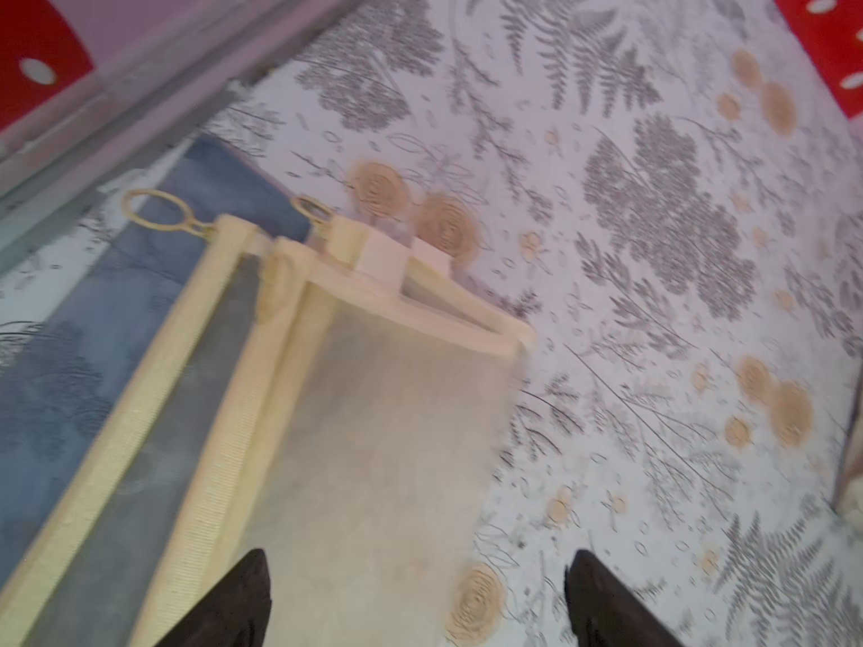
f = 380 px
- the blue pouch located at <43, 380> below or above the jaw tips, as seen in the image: above
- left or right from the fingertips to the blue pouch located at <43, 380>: left
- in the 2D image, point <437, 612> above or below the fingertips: below
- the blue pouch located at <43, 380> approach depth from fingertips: 65 mm
